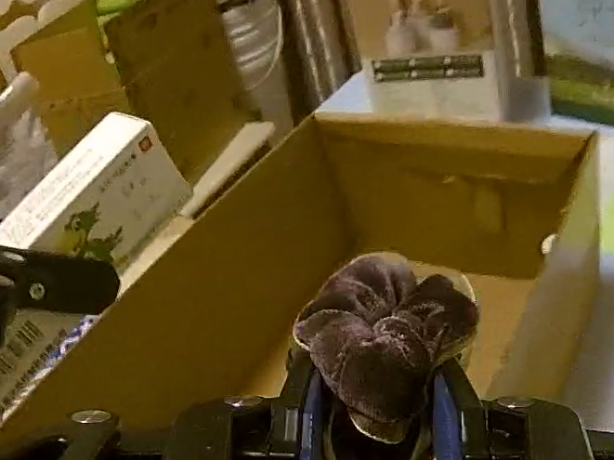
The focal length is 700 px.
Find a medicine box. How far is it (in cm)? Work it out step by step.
Position in the image: (421, 8)
Edges: (357, 42), (498, 20)
Size in the image = √((498 - 357)² + (42 - 20)²) = 143 px
Actual size ≈ 13.7 cm
Distance from the camera = focal length × actual size / size in the image = 700 × 13.7 / 143 = 67.1 cm
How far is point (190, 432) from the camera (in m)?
0.088
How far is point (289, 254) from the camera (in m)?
0.503
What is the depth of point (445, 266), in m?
0.535
